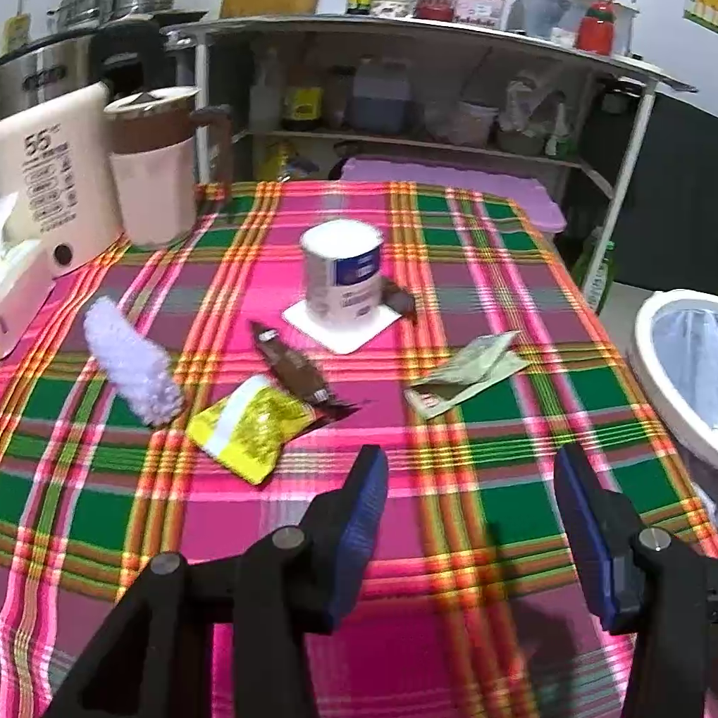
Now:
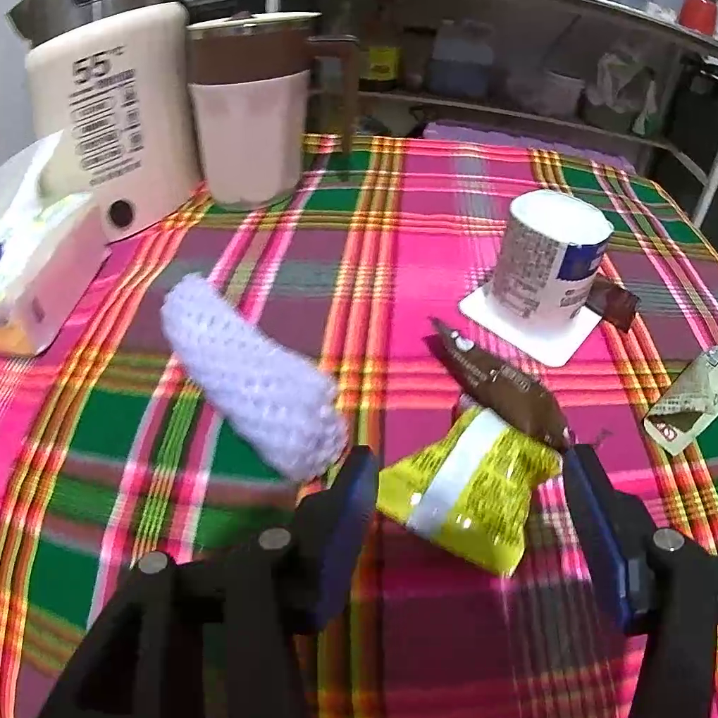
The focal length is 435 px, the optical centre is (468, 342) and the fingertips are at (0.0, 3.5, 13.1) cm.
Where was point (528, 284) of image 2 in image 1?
[318, 292]
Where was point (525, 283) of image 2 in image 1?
[316, 291]
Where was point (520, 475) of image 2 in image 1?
[268, 414]
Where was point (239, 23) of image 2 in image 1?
[142, 107]
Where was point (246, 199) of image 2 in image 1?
[154, 241]
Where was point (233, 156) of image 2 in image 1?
[141, 208]
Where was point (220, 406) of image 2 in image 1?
[116, 384]
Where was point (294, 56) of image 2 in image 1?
[181, 129]
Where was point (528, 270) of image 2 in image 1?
[317, 282]
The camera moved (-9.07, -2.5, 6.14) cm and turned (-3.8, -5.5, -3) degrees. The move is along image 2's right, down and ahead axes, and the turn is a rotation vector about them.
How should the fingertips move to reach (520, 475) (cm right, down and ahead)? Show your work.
Match in image 1: (268, 414)
Lens distortion: too large to triangulate
Estimated depth ≈ 13.3 cm
Right of the camera = (x - centre x) * depth / focal length = (520 - 468) * 13.3 / 435 = 1.6 cm
Down from the camera = (y - centre y) * depth / focal length = (475 - 342) * 13.3 / 435 = 4.1 cm
From the fingertips = (right, down, depth) - fingertips = (1.6, 4.1, 13.3) - (0.0, 3.5, 13.1) = (1.6, 0.6, 0.2) cm
Would the fingertips close on that exact spot? yes
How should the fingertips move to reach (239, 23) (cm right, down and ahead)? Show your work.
Match in image 1: (142, 107)
Lens distortion: too large to triangulate
Estimated depth ≈ 17.8 cm
Right of the camera ≈ -13.6 cm
Down from the camera ≈ -18.9 cm
From the fingertips = (right, down, depth) - fingertips = (-13.6, -18.9, 17.8) - (0.0, 3.5, 13.1) = (-13.6, -22.4, 4.7) cm
Would the fingertips close on that exact spot? no
